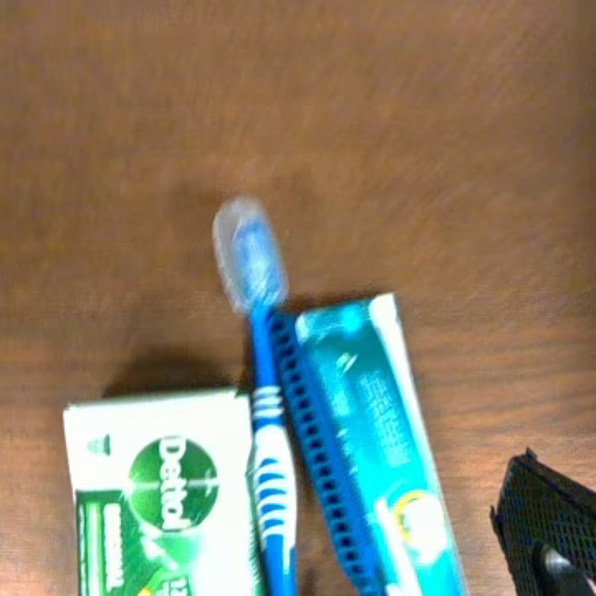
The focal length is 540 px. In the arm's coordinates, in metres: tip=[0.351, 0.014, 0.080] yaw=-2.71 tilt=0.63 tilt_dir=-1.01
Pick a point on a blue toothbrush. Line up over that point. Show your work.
Blue toothbrush: at (247, 250)
Going straight down, the gripper lands at: (261, 446)
Offset right in the image ≈ -0.004 m
Offset up in the image ≈ 0.060 m
Image right, in the arm's axes = (cos(yaw), sin(yaw)) = (cos(-2.71), sin(-2.71)) = (-0.908, -0.418)
Image up, in the arm's axes = (-sin(yaw), cos(yaw)) = (0.418, -0.908)
Move = offset right · image right + offset up · image up = -0.004 · (-0.908, -0.418) + 0.060 · (0.418, -0.908) = (0.029, -0.053) m
Goal = tip + move = (0.351, 0.014) + (0.029, -0.053) = (0.380, -0.039) m
Length of the move = √(0.029² + (-0.053)²) = 0.060 m
Lined up before the move (within 0.02 m)? 0.060 ≥ 0.02, so no
